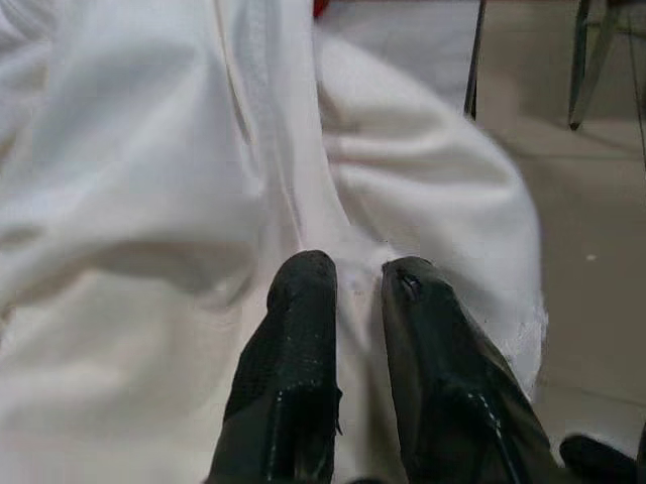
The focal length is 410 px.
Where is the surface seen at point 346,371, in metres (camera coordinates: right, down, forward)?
(0.005, 0.029, 0.094)

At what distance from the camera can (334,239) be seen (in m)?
0.11

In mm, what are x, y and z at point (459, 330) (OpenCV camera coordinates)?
(22, 14, 67)

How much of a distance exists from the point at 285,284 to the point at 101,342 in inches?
2.26

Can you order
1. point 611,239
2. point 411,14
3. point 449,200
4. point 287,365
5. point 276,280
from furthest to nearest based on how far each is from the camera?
point 611,239, point 411,14, point 449,200, point 276,280, point 287,365

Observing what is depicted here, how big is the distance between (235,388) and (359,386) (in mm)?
39

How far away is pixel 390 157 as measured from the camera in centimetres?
11.9

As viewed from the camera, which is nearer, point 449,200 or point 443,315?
point 443,315

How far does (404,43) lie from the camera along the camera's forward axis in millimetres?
207

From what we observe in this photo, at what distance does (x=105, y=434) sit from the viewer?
10.1 centimetres

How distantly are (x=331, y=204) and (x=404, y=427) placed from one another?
0.06 m

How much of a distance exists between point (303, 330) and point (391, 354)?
21 millimetres

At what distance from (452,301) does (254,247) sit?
0.06 m

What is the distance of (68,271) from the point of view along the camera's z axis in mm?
103

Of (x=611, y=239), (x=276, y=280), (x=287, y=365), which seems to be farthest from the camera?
(x=611, y=239)

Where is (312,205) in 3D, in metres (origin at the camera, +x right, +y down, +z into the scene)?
(-0.004, -0.012, 0.117)

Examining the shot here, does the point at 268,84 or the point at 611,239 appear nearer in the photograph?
the point at 268,84

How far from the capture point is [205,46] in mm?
109

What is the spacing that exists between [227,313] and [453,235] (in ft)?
0.21

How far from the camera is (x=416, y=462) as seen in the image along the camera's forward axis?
0.07m

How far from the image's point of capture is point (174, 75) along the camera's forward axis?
10.5cm

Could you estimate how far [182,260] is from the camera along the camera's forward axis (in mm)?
108

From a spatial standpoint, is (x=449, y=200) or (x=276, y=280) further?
(x=449, y=200)
